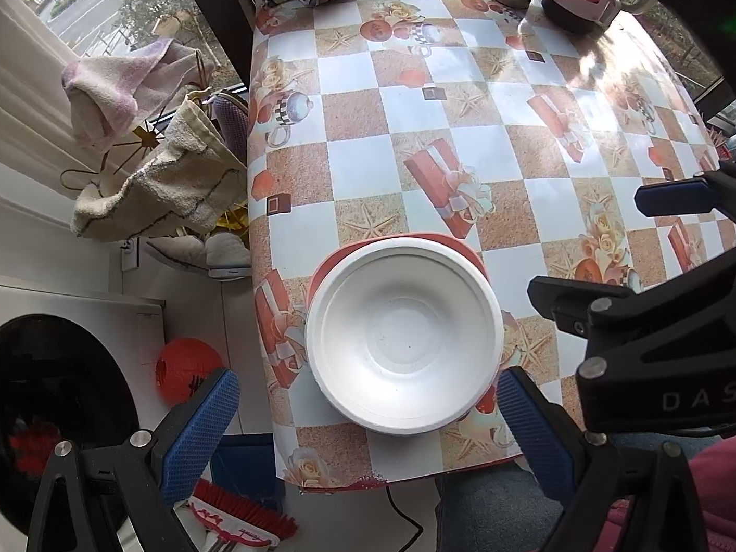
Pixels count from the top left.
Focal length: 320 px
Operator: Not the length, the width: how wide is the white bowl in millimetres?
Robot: 125
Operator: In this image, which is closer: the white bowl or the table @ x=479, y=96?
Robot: white bowl
